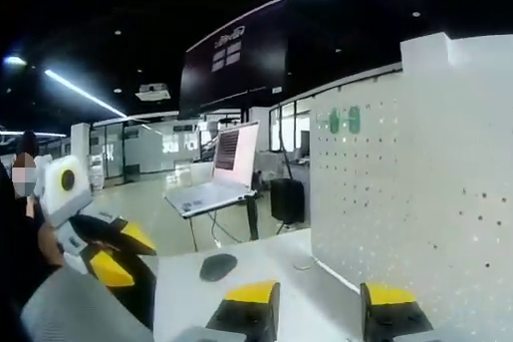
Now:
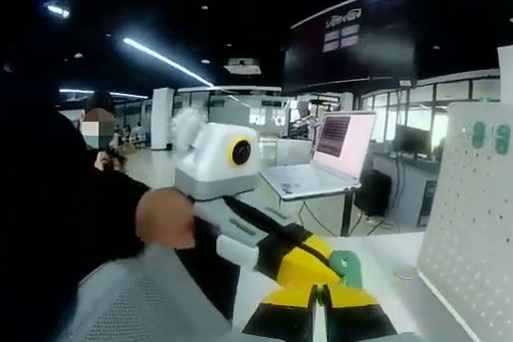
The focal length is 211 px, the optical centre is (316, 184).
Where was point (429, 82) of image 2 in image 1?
[334, 84]
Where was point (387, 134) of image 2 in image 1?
[296, 142]
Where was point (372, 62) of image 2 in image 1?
[252, 75]
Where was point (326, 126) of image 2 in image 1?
[221, 142]
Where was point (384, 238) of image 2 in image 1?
[284, 237]
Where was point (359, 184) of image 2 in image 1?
[252, 192]
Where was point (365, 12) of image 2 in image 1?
[247, 29]
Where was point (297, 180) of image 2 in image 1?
[198, 198]
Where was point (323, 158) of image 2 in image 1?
[221, 173]
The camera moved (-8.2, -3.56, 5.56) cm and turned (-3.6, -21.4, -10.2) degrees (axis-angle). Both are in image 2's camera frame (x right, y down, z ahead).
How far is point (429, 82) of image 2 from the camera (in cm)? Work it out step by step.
Match in image 1: (334, 84)
Lens distortion: too large to triangulate
Depth: about 384.2 cm
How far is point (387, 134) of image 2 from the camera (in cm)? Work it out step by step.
Match in image 1: (296, 142)
Lens distortion: too large to triangulate
Depth: about 500.6 cm
